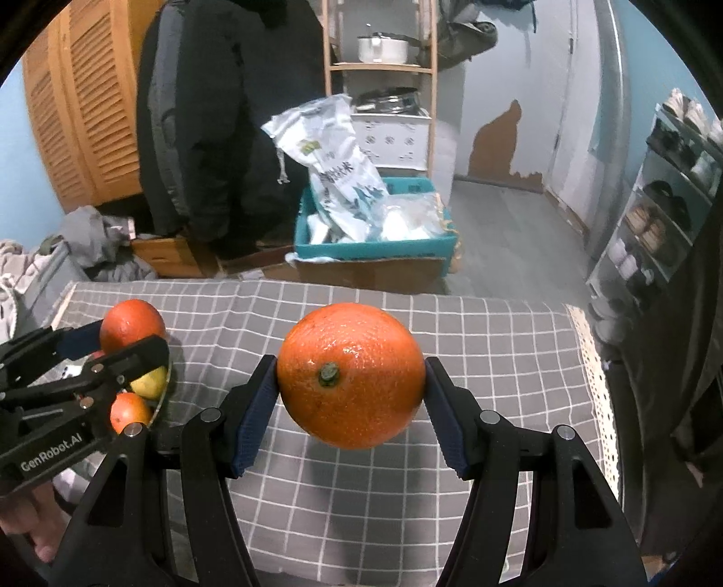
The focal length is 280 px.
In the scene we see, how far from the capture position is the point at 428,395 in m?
0.10

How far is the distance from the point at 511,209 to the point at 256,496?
5.330ft

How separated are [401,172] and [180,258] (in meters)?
0.83

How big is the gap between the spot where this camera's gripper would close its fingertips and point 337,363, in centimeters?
3.8

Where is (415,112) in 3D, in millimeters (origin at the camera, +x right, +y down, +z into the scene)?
(199, -549, 707)

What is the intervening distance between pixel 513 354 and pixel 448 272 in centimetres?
32.4

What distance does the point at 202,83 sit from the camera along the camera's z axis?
0.42m

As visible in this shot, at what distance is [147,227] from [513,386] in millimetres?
1300

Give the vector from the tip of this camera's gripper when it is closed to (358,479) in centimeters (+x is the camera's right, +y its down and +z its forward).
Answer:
(0.9, 17.9, 13.9)

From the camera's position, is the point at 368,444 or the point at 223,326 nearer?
the point at 368,444

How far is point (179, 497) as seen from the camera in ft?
0.69

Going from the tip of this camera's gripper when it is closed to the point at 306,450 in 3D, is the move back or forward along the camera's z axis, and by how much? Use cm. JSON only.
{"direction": "forward", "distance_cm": 16.5}

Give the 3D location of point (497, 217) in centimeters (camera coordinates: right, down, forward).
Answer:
(75.5, -38.1, 125.1)

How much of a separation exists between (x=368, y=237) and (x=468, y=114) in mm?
1239

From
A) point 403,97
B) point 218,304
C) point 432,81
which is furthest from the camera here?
point 403,97

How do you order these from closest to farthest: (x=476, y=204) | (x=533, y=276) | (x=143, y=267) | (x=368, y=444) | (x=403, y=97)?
(x=368, y=444)
(x=403, y=97)
(x=143, y=267)
(x=533, y=276)
(x=476, y=204)

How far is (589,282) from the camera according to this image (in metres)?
0.91

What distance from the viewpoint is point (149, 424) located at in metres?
0.26

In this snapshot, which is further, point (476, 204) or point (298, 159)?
point (476, 204)

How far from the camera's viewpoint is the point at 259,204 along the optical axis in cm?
69.2

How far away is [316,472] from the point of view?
0.28m

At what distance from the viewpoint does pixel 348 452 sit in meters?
0.29

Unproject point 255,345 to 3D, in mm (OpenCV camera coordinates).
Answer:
(-136, 76, 379)

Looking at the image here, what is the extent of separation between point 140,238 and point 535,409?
1.31 metres

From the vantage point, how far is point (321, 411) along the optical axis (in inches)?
3.58

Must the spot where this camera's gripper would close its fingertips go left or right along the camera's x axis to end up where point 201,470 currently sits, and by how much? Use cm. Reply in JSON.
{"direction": "left", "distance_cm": 3.6}

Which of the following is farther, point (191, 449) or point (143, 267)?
point (143, 267)
